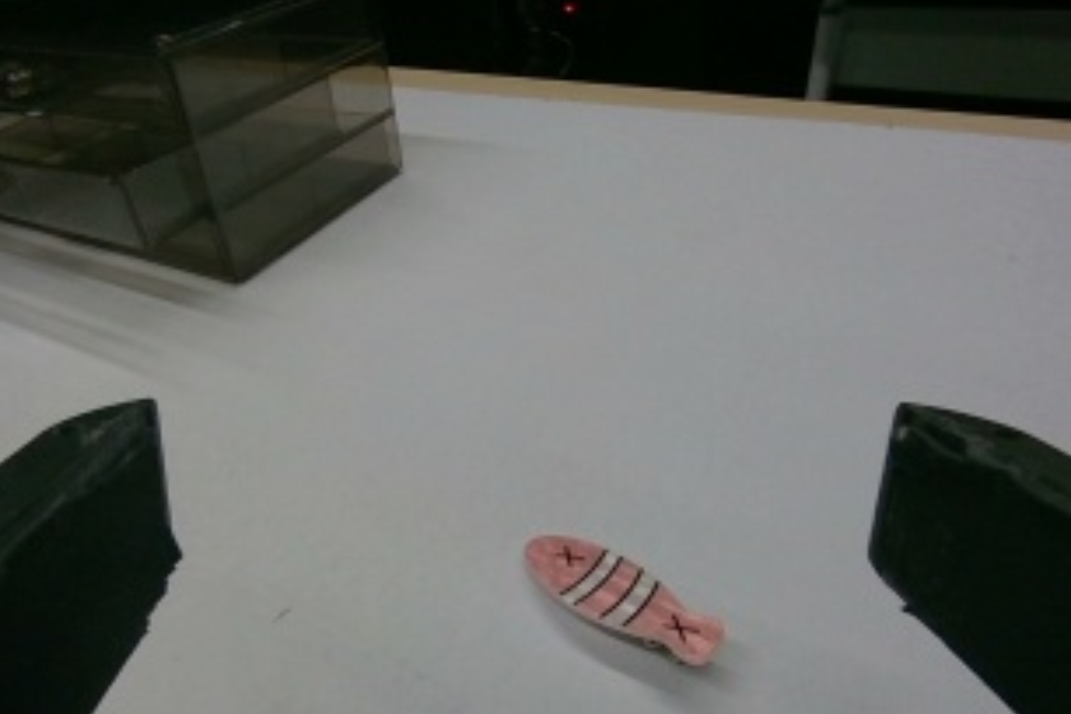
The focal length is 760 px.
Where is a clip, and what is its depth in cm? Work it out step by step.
Position in the image: (621, 593)
Opposite edges: (527, 550), (718, 645)
Size in the image = √((718 − 527)² + (645 − 550)²) = 213 px
Physical size ≈ 5.3 cm
Distance = focal length × physical size / size in the image = 760 × 5.3 / 213 = 18.9 cm
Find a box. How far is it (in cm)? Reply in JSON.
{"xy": [145, 110], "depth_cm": 30.5}
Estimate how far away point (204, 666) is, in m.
0.189
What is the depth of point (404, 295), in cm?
31.7
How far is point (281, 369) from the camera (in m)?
0.287
